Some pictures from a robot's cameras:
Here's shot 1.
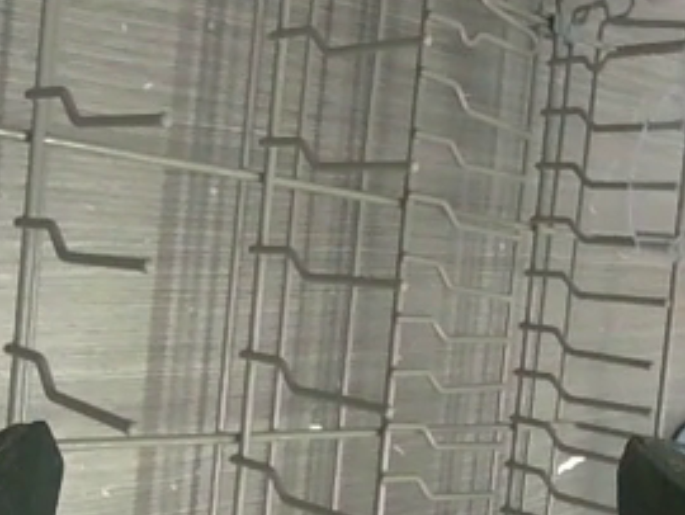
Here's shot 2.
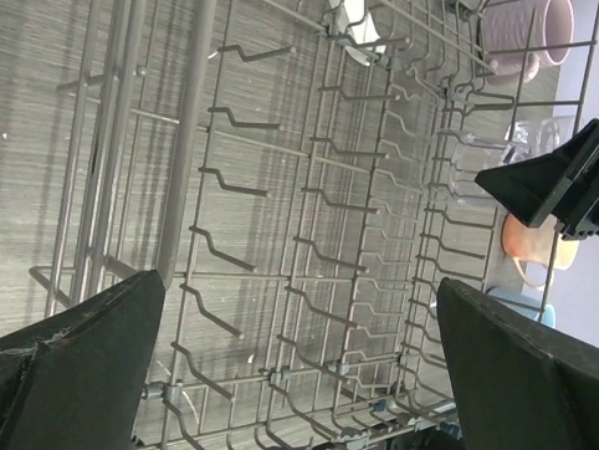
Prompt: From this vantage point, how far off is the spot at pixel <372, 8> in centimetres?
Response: 48.6 cm

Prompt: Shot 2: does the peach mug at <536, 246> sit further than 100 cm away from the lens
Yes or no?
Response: No

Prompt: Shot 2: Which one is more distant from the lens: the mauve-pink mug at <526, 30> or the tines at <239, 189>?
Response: The mauve-pink mug

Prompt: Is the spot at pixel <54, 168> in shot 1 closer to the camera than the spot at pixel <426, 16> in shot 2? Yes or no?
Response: Yes

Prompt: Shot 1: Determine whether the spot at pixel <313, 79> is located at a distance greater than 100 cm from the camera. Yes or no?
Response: No

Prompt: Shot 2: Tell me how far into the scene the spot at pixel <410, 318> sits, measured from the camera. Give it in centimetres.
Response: 62.7 cm

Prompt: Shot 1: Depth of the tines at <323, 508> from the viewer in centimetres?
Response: 48.4 cm

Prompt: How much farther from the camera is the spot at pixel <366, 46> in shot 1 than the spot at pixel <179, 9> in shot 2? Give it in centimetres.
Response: 12.6 cm

